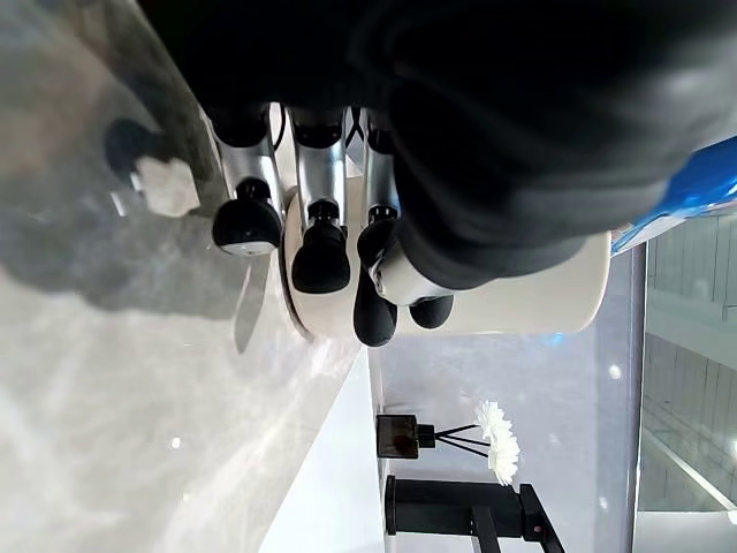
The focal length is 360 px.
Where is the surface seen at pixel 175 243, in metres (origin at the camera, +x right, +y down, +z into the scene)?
(-0.053, -0.014, 0.097)

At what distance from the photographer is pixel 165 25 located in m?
0.062

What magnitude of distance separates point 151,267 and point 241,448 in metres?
0.076

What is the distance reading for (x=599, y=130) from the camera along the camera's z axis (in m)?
0.042

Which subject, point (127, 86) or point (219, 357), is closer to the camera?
point (127, 86)

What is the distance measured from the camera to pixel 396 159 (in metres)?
0.064

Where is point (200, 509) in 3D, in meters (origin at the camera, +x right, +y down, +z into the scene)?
(-0.052, 0.064, 0.109)

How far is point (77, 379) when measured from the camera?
71mm

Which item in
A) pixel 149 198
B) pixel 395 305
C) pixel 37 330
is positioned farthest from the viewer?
pixel 395 305

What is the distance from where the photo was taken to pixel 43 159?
0.206 ft

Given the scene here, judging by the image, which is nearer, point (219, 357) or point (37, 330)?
point (37, 330)

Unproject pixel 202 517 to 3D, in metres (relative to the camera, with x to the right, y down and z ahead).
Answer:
(-0.052, 0.067, 0.110)

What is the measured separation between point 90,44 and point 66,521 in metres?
0.093

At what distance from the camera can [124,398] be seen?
0.082 metres

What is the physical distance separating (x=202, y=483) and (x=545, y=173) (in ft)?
0.397

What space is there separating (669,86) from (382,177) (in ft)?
0.341

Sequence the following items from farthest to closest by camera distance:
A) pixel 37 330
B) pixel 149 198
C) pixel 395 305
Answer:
1. pixel 395 305
2. pixel 149 198
3. pixel 37 330

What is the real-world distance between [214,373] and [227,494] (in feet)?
0.143

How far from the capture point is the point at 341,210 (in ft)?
0.517

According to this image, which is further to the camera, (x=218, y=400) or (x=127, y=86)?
(x=218, y=400)

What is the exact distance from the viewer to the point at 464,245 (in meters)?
0.064

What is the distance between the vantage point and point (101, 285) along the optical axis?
2.97 inches
